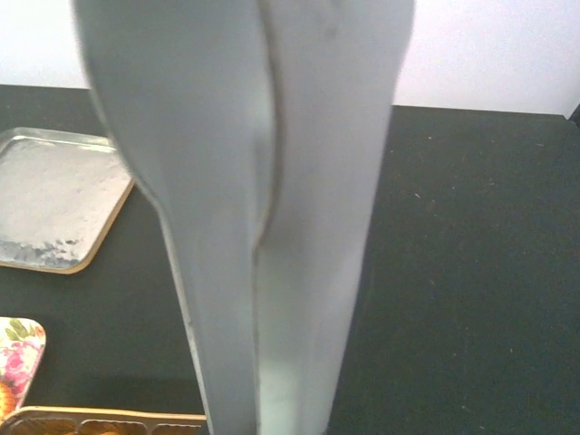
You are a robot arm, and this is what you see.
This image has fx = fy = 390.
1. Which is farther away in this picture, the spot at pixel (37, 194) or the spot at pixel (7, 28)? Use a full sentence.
Comparing the spot at pixel (7, 28) and the spot at pixel (37, 194), the more distant object is the spot at pixel (7, 28).
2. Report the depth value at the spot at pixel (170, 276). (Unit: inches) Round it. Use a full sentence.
The spot at pixel (170, 276) has a depth from the camera of 14in.
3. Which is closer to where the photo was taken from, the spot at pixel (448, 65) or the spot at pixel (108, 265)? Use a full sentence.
Of the spot at pixel (448, 65) and the spot at pixel (108, 265), the one in front from the camera's view is the spot at pixel (108, 265).
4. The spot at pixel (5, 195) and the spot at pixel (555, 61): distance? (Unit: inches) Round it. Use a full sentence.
The direct distance between the spot at pixel (5, 195) and the spot at pixel (555, 61) works out to 26in.
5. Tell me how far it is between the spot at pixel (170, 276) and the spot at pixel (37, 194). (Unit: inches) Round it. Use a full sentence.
The direct distance between the spot at pixel (170, 276) and the spot at pixel (37, 194) works out to 7in.
